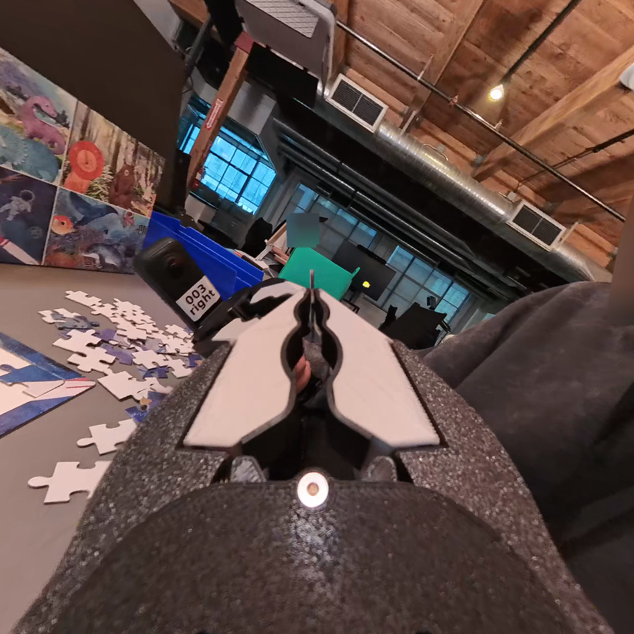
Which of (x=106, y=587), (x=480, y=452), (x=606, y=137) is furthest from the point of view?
(x=606, y=137)

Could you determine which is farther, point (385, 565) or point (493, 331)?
point (493, 331)

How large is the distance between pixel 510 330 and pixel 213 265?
51.9 cm

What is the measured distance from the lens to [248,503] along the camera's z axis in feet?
0.162

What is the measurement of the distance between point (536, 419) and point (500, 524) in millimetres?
243

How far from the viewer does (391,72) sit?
3.320 meters

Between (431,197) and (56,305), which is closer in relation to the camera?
(56,305)

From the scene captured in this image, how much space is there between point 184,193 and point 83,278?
1562 millimetres

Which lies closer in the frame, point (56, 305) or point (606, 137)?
point (56, 305)

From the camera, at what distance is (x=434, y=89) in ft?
8.374

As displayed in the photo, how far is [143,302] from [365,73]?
15.090ft

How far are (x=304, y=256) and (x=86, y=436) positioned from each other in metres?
1.431

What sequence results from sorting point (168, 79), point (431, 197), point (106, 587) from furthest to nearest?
point (431, 197), point (168, 79), point (106, 587)

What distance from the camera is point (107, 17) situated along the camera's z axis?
1.282ft

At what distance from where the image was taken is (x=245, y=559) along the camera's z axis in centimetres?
4.3

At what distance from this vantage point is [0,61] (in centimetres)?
26.7

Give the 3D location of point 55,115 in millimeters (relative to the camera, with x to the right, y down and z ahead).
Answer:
(-315, -242, 320)

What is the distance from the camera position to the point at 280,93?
15.766ft

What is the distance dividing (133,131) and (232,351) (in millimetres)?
575

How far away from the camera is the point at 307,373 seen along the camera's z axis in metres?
0.285

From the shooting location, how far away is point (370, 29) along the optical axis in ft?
9.728

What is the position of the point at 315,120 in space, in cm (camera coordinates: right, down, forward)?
(-4.2, -346.0, 468.6)

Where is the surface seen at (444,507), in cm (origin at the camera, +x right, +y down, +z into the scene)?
(2.3, 3.5, 4.9)
